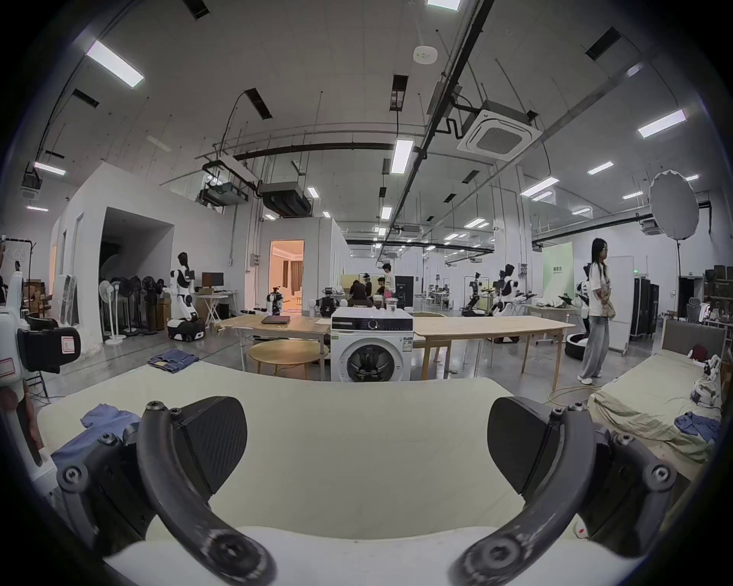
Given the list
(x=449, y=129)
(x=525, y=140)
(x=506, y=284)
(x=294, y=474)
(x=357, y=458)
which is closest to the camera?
(x=294, y=474)

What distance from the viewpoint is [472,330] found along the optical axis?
5.089 feet

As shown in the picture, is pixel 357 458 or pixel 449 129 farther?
pixel 449 129

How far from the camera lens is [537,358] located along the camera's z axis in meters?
2.662

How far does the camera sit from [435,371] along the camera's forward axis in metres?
2.580

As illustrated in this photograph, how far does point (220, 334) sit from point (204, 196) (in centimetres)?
376.5

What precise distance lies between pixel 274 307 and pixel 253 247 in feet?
11.075

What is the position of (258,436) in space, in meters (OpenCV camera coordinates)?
(-0.353, 0.467, 0.550)

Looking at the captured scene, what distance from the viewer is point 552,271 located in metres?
3.713

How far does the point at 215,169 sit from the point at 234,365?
482.8 cm

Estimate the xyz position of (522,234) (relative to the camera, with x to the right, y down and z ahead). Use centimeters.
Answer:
(480.5, -181.1, 540.2)

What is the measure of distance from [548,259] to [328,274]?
19.619 ft

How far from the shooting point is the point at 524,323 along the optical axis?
5.752 feet

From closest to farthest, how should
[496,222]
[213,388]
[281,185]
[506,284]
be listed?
[213,388], [506,284], [281,185], [496,222]

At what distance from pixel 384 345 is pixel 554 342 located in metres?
4.328

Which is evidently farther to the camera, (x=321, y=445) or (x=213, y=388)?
(x=213, y=388)

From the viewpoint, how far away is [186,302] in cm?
294.8

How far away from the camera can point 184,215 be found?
377.9 cm

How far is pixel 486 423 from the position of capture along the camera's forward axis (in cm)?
64.4

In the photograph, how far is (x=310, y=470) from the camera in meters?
0.445

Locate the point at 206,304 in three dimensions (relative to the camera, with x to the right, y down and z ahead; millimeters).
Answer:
(-3433, 244, 3831)

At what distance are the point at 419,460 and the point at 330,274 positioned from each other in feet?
20.114

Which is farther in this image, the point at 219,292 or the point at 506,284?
the point at 219,292
